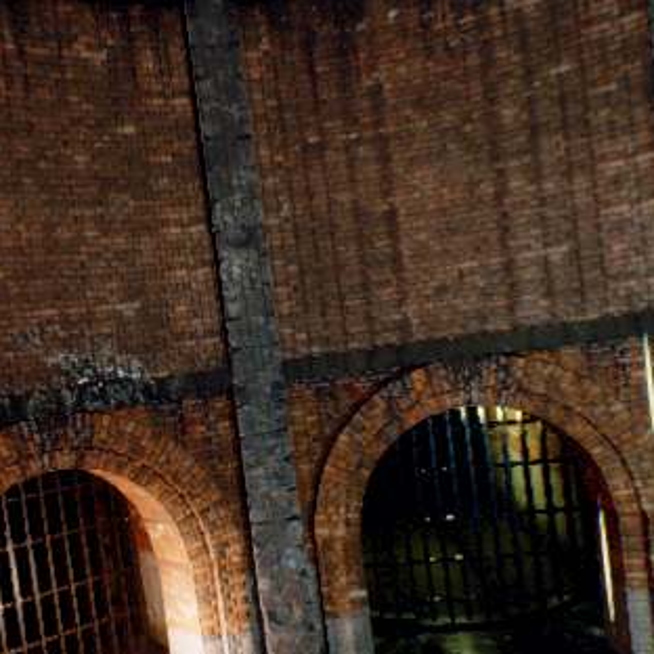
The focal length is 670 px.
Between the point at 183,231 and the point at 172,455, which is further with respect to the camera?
the point at 183,231

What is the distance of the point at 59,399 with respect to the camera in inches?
290

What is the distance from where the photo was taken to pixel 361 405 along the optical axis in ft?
30.2

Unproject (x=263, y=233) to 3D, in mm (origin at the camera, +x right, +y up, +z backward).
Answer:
(-902, 1182, -8937)

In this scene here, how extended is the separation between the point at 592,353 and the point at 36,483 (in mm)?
8063

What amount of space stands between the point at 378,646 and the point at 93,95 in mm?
9469

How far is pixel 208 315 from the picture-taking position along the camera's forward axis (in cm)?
874

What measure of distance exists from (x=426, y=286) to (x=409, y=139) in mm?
1949

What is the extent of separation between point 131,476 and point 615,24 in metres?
8.04

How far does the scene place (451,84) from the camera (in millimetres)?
9643

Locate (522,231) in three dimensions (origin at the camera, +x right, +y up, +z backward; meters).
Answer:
(2.39, 1.16, -9.51)

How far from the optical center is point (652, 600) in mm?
9171

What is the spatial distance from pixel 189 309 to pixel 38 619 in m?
5.48

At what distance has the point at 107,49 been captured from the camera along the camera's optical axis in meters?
8.45

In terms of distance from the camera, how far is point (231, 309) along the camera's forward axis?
28.5ft

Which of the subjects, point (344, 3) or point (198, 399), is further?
point (344, 3)

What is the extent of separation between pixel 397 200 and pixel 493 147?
1.34 meters

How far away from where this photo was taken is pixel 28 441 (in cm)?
700

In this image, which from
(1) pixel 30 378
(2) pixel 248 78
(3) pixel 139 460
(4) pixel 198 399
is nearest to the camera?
(1) pixel 30 378

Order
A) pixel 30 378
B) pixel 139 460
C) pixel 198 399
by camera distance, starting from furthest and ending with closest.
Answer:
pixel 198 399, pixel 139 460, pixel 30 378

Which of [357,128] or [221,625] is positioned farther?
[357,128]

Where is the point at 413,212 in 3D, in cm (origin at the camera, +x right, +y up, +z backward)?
(105, 146, -956)

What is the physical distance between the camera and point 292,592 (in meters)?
8.65
